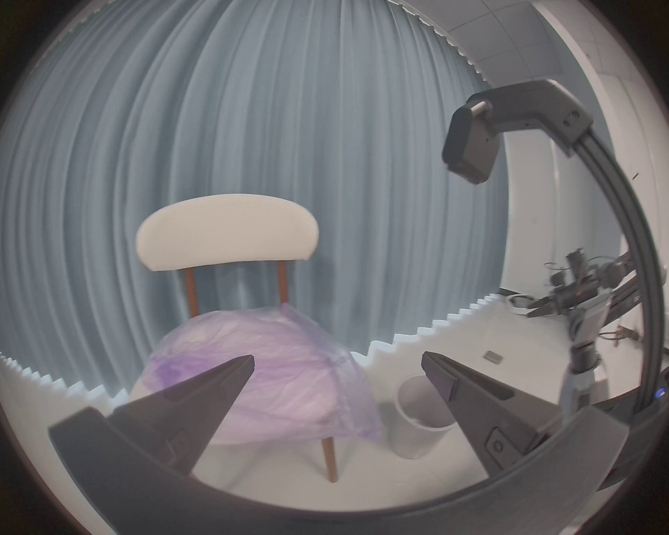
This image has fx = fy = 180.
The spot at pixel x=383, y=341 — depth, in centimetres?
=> 105.5 centimetres
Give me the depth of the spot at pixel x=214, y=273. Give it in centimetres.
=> 59.3 centimetres
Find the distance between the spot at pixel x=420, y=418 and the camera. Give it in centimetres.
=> 52.4 centimetres
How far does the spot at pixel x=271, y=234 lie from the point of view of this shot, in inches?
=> 18.6 inches
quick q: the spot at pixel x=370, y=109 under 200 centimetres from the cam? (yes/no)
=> yes
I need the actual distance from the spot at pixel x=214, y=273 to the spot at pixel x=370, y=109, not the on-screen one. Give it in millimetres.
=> 984 millimetres
